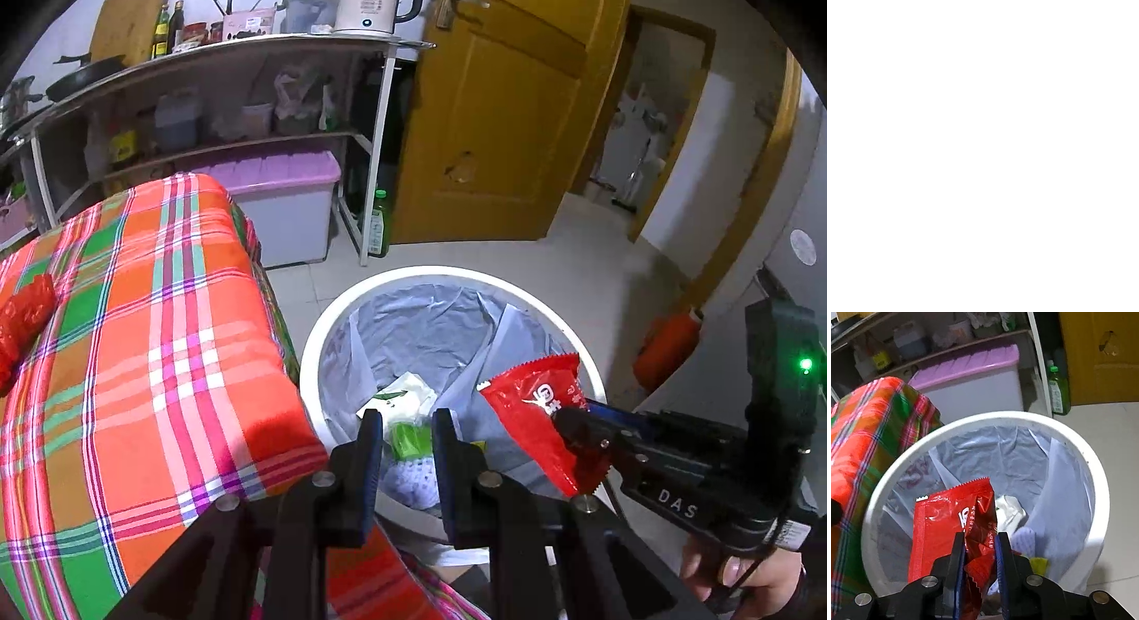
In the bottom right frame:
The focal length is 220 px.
How much distance lies between the red snack wrapper at <953, 524> and the white trash bin at <1097, 474>, point to point?
Answer:
12 centimeters
Depth check: which is nearer the camera, the plaid-covered table at <847, 460> or the red snack wrapper at <953, 524>?
Answer:
the red snack wrapper
Please report the distance between the lens and the white trash bin at <1097, 474>.
Answer:
16 centimeters
How far into the scene is the point at <1083, 317>, counting from the camera?
Answer:
67 centimeters
What's the additional depth of the point at <1025, 414> compared with the point at <896, 564>?
Answer:
5 centimeters
Determine the additional camera distance of the point at <1117, 351> over the point at <904, 438>.
Answer:
40 centimeters
which is nearer, the point at <1078, 344> or the point at <910, 400>
Answer:
the point at <910, 400>
